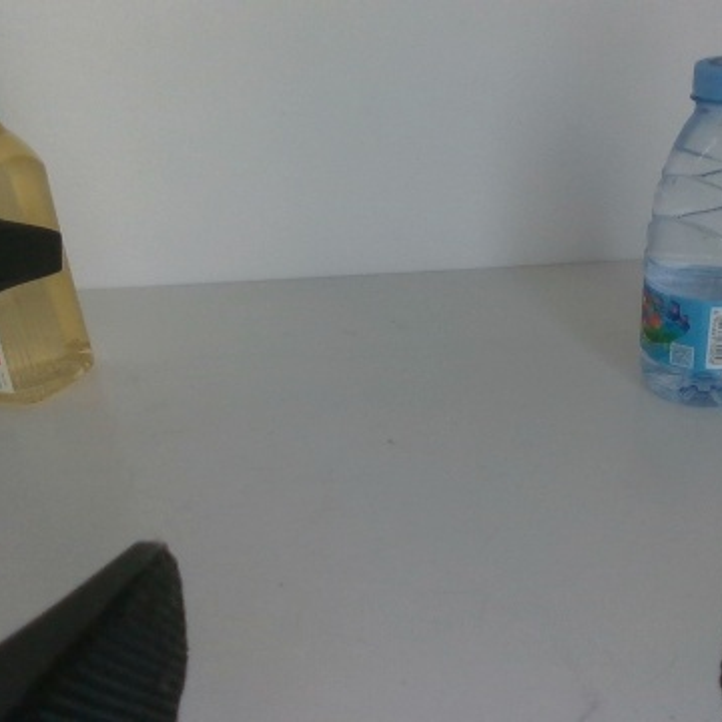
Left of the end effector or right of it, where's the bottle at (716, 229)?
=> My answer: right.
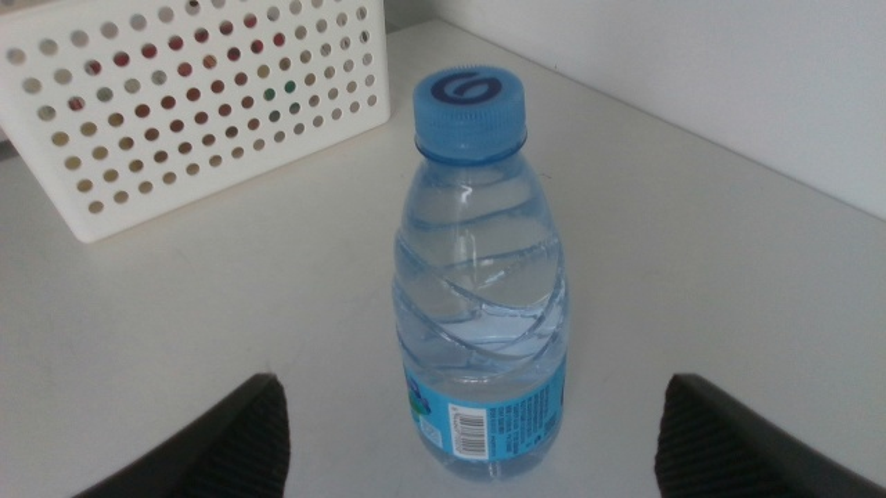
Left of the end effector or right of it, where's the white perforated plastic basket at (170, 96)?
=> My answer: left.
